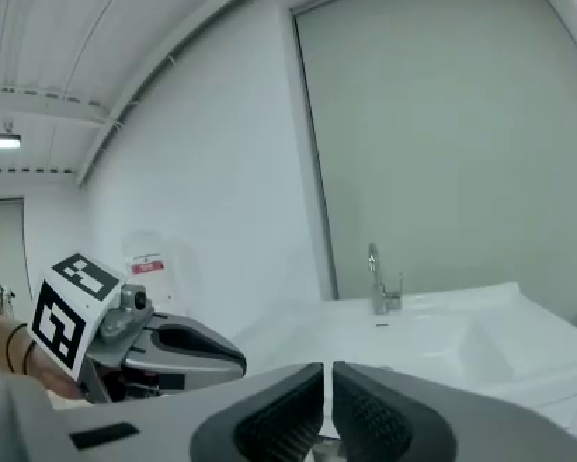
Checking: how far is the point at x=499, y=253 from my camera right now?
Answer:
Estimated at 24.3in.
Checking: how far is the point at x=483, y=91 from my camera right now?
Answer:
Estimated at 24.7in.
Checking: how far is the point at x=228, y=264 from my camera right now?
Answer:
Estimated at 45.2in.
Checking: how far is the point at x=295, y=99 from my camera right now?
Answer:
Estimated at 38.1in.
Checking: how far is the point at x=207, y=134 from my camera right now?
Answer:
Estimated at 48.1in.
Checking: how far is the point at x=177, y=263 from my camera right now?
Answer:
Estimated at 55.7in.
